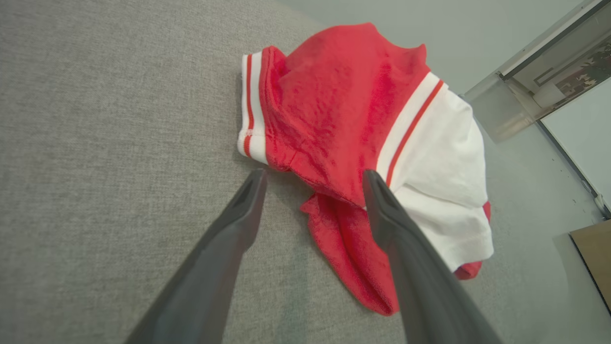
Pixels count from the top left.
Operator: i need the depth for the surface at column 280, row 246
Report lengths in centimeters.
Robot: Approximately 14 cm.
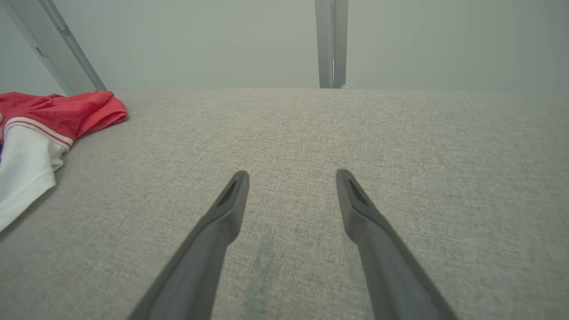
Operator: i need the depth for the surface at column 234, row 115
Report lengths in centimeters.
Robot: Approximately 26 cm.
